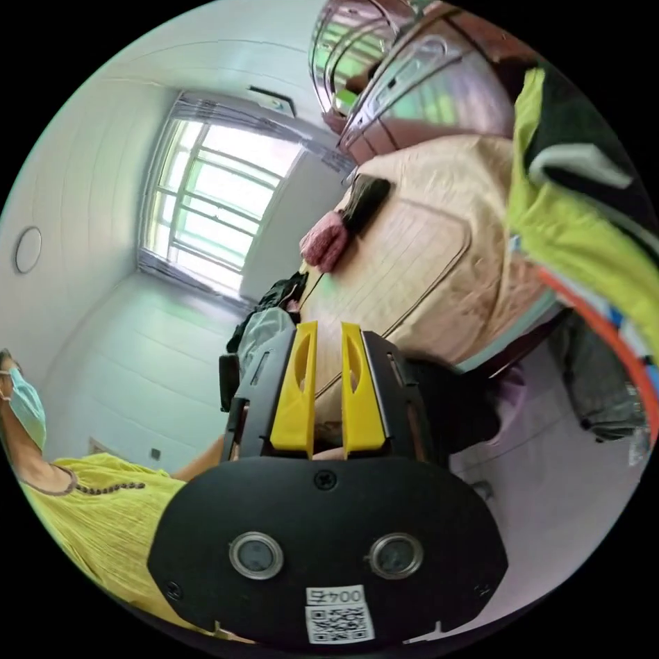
### From this vantage point, how far off is pixel 246,167 in meters? No need to be exact.
1.8

### Measure pixel 212,358 to pixel 249,393, straight line. Report lengths in meters. No need to be exact.
2.9

### Say the depth of pixel 276,221. Report lengths in meters. No need to be exact.
2.2

### Which is nearer to us in this shot, pixel 438,361 or pixel 277,410?
pixel 277,410

### Looking at this photo, what's the depth of pixel 212,358 in meters? No need to be exact.
2.4

### Which object, pixel 249,393 or pixel 220,259, has more distance to the camera?
pixel 220,259

